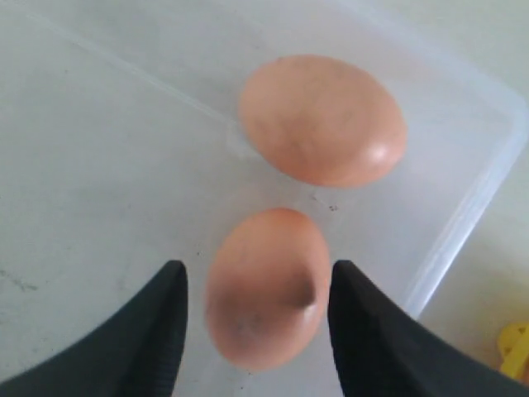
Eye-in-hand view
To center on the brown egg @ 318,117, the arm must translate right.
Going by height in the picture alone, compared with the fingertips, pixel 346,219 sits higher.
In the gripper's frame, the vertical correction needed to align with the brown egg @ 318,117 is 4.8 centimeters up.
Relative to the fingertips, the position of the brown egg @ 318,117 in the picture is higher.
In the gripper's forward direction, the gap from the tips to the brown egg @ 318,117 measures 1.3 centimeters.
